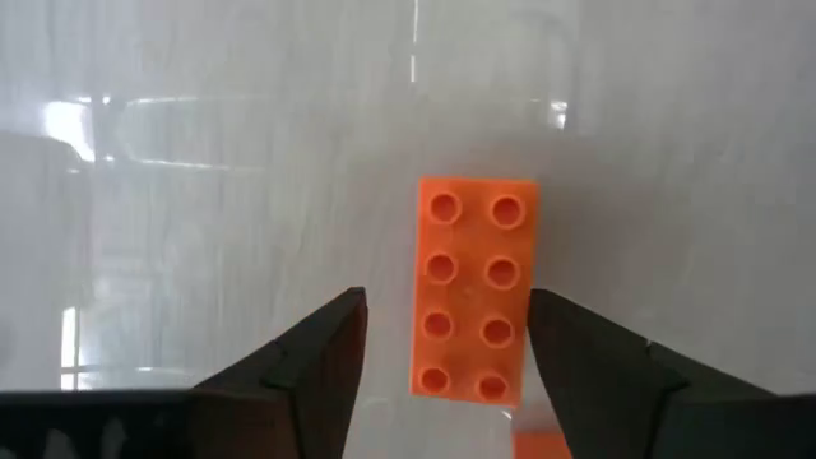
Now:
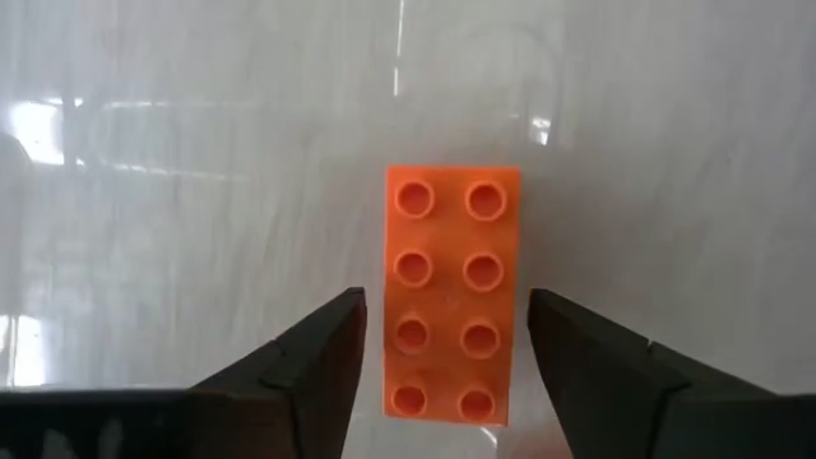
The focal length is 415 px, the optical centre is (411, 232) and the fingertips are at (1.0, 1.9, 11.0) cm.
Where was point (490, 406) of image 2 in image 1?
[504, 389]
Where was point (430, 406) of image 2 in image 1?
[452, 387]
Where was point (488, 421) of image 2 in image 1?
[502, 402]
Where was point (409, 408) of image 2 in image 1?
[434, 387]
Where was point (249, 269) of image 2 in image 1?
[286, 262]
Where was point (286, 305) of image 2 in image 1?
[319, 295]
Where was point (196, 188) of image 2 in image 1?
[229, 182]
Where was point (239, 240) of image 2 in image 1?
[274, 233]
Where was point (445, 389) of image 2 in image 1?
[466, 373]
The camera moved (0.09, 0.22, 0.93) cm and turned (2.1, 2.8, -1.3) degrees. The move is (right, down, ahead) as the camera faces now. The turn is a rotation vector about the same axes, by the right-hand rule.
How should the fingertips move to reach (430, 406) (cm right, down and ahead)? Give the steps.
Match in image 1: (452, 387)
Lens distortion: small
Corrected for the turn = (452, 387) rotated by (-2.1, -2.8, 1.3) degrees = (428, 405)
Parallax in x = 428 - 430 = -2 px, too small to triangulate
Depth ≈ 9.2 cm
Right of the camera = (x - centre x) * depth / focal length = (430 - 411) * 9.2 / 415 = 0.4 cm
Down from the camera = (y - centre y) * depth / focal length = (406 - 232) * 9.2 / 415 = 3.9 cm
From the fingertips = (right, down, depth) - fingertips = (0.4, 3.9, 9.2) - (1.0, 1.9, 11.0) = (-0.6, 2.0, -1.8) cm
Between the fingers? maybe
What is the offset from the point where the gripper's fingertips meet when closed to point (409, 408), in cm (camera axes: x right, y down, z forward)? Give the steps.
Match in image 1: (434, 387)
Lens distortion: small
Corrected for the turn = (434, 387) rotated by (-2.1, -2.8, 1.3) degrees = (410, 405)
Parallax in y = 405 - 408 = -3 px, too small to triangulate
Depth ≈ 9.2 cm
Right of the camera = (x - centre x) * depth / focal length = (409 - 411) * 9.2 / 415 = 0.0 cm
Down from the camera = (y - centre y) * depth / focal length = (408 - 232) * 9.2 / 415 = 3.9 cm
From the fingertips = (right, down, depth) - fingertips = (0.0, 3.9, 9.2) - (1.0, 1.9, 11.0) = (-1.0, 2.0, -1.8) cm
Between the fingers? maybe
